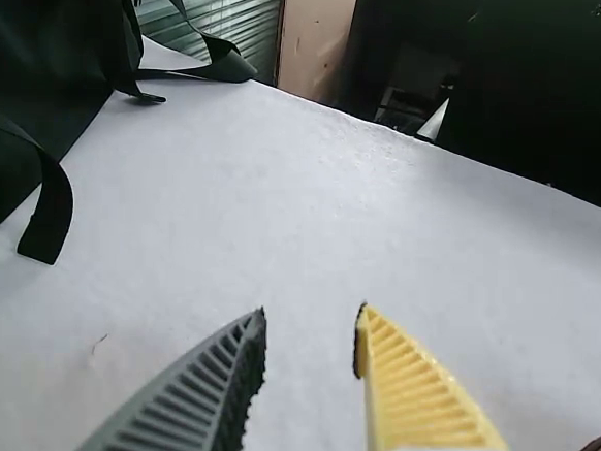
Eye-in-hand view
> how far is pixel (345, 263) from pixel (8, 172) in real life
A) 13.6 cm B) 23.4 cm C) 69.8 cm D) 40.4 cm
B) 23.4 cm
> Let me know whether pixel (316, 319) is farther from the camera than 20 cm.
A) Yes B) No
A) Yes
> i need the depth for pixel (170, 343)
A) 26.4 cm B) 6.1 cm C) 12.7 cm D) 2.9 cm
A) 26.4 cm
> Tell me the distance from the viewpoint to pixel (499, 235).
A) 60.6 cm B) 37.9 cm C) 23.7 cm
B) 37.9 cm
